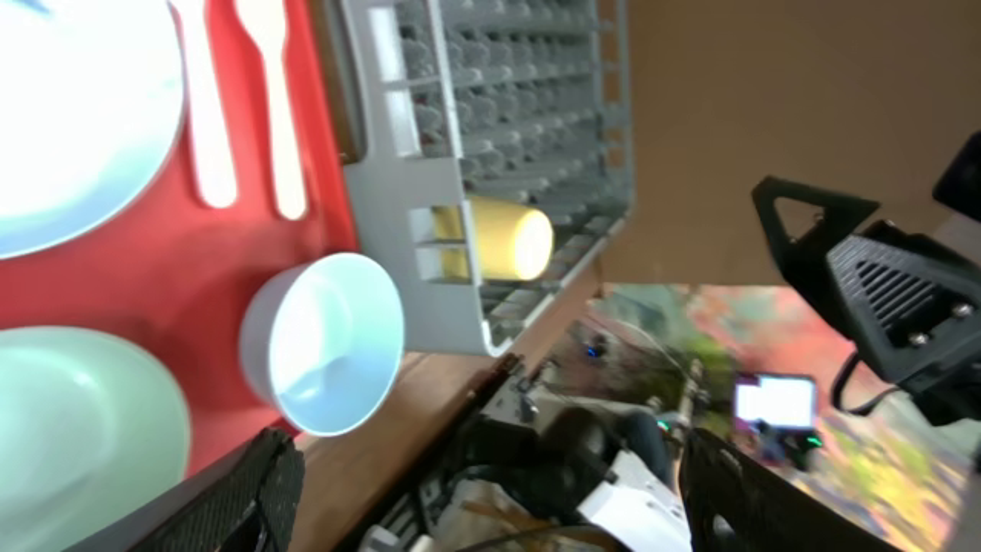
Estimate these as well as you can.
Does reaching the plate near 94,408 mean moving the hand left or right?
Left
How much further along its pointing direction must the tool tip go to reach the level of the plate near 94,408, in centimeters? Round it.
11 cm
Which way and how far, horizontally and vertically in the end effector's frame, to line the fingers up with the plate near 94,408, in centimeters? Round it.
Left: 19 cm, down: 9 cm
